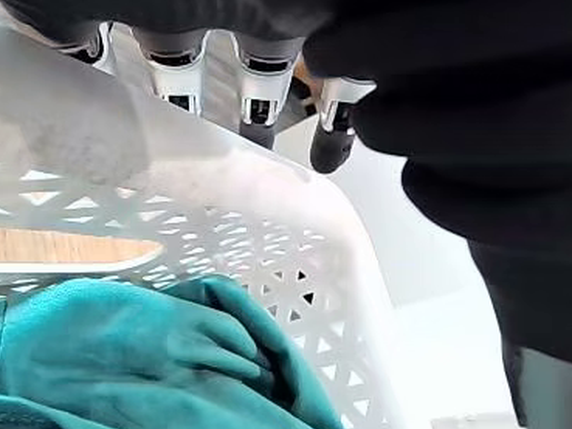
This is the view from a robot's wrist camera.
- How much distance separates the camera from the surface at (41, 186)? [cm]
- 8.2 centimetres.
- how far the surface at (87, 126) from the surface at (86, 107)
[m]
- 0.003 metres.
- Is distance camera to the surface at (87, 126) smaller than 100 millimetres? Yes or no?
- Yes.
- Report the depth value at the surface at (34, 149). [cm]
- 7.5 centimetres.
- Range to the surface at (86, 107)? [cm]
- 8.1 centimetres.
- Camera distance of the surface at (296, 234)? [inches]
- 6.8 inches.
